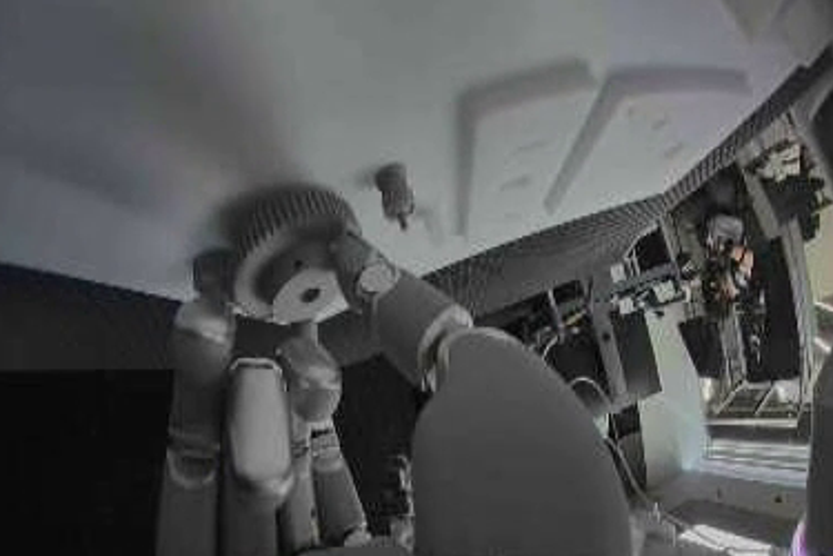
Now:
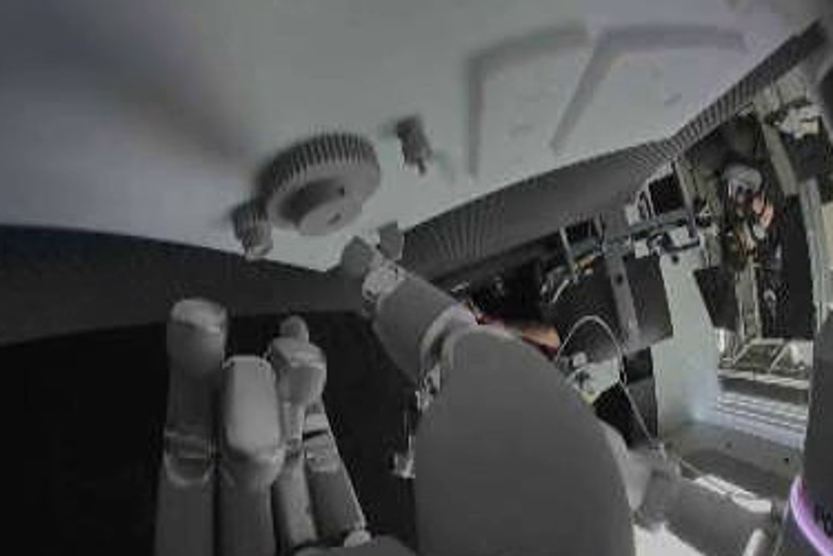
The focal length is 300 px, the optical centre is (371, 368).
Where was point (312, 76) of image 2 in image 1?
[275, 108]
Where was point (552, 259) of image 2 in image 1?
[538, 318]
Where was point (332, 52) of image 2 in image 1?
[297, 79]
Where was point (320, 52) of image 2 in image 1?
[284, 78]
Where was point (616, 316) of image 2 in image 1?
[603, 374]
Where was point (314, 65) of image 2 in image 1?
[276, 94]
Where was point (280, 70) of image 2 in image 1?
[237, 98]
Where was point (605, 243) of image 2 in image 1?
[591, 302]
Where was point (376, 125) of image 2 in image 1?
[354, 173]
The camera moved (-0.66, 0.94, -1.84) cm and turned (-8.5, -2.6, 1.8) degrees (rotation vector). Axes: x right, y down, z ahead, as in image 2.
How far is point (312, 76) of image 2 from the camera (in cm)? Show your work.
In image 1: (275, 108)
Lens distortion: too large to triangulate
Depth by eye: about 8.1 cm
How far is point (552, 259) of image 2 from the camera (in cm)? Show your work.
In image 1: (538, 318)
Lens distortion: too large to triangulate
Depth by eye: about 115.6 cm
